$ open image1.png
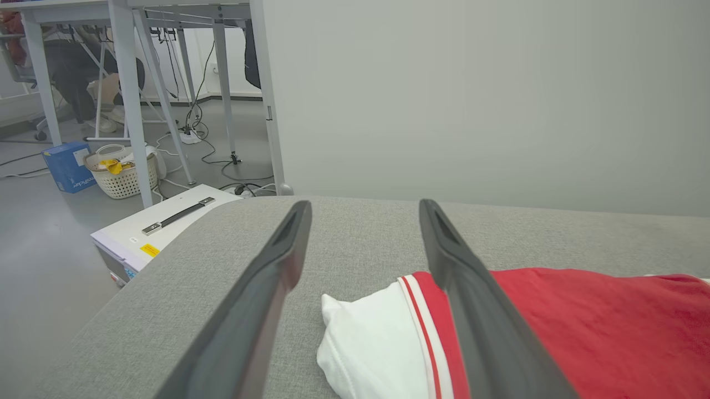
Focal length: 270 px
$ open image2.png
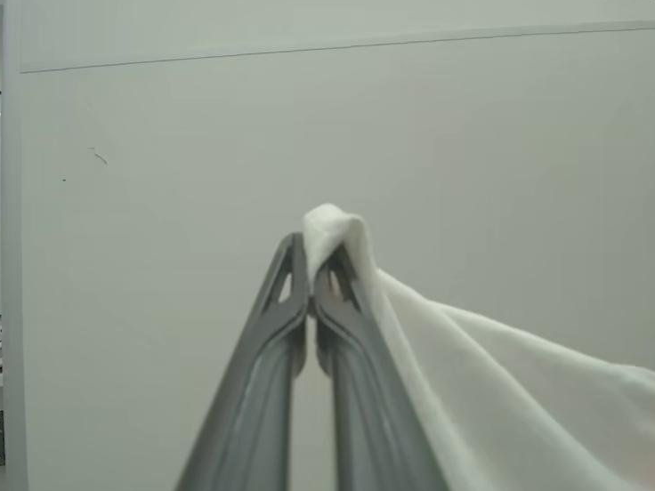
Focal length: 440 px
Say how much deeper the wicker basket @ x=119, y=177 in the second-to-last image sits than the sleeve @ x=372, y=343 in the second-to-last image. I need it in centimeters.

The wicker basket @ x=119, y=177 in the second-to-last image is farther by 79.1 cm.

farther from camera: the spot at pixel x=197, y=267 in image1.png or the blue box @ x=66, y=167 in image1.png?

I'd go with the blue box @ x=66, y=167 in image1.png.

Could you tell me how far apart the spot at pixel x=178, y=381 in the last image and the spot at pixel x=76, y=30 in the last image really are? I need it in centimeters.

Estimated: 47.6 cm.

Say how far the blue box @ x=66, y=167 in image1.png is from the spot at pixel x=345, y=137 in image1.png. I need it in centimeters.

Somewhere around 121.5 cm.

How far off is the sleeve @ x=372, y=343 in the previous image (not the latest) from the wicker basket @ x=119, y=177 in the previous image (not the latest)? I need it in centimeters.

~120.7 cm

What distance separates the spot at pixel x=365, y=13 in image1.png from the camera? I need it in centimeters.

48.6 cm from the camera.

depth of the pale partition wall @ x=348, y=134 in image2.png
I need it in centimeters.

It's 56.9 cm away.

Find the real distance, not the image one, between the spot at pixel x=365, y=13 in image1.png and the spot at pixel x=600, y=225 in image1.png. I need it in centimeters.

approx 50.7 cm

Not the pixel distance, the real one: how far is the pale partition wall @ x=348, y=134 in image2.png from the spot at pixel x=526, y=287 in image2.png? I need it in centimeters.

Roughly 30.6 cm.

